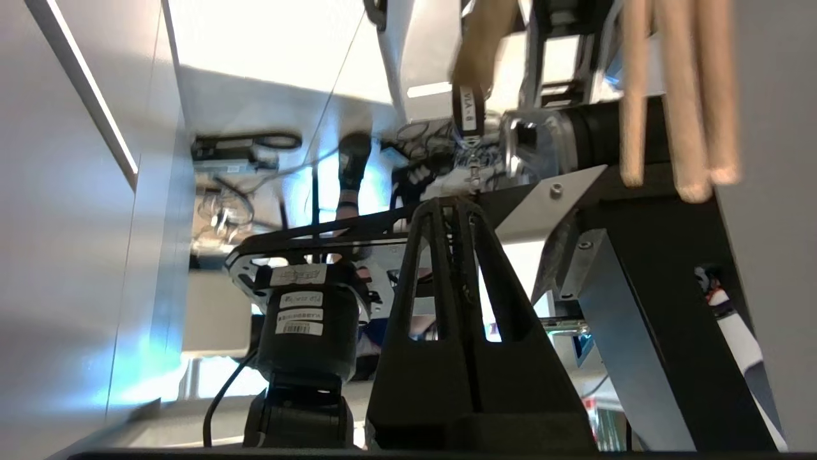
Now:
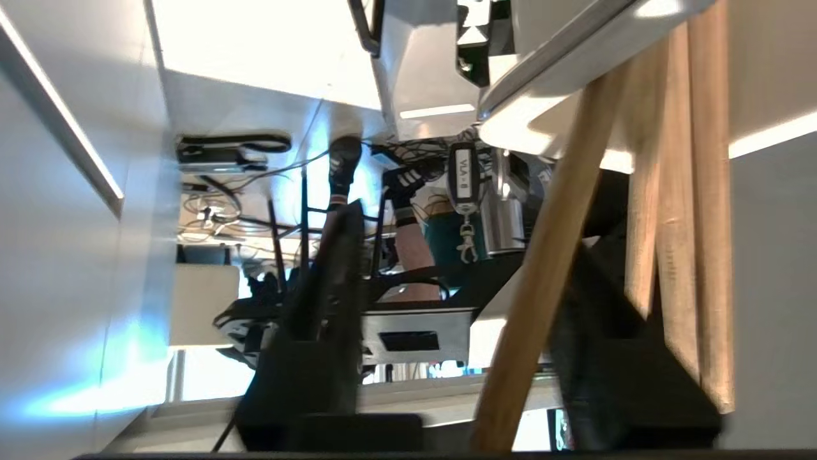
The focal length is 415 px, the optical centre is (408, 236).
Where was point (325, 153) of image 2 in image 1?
[335, 151]
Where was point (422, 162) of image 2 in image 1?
[431, 159]
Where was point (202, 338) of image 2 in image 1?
[216, 345]
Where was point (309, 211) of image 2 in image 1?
[320, 211]
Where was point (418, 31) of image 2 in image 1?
out of view
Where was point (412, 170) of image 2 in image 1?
[421, 166]
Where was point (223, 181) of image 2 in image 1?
[236, 183]
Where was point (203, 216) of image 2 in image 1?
[216, 221]
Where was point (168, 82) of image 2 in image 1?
[182, 78]
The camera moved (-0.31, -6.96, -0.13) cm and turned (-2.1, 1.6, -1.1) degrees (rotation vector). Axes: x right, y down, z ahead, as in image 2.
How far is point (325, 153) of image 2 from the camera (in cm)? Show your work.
In image 1: (335, 151)
Lens distortion: small
With the camera's turn undone = (335, 151) rotated by (2.1, -1.6, 1.1) degrees = (324, 133)
Shift in y = 133 − 153 = -20 px
Pixels from centre = 133 − 236 = -103 px
Depth = (focal length × move down − pixels from centre × move ahead) ÷ shift = (415 × (-6.96) − (-103) × (-0.13)) ÷ (-20) = (-2888.4 − 13.39) ÷ (-20) = -2901.79 ÷ (-20) = 145.1 cm
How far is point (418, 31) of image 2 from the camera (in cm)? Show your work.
In image 1: out of view, so can't triangulate
Depth ≈ 52.7 cm
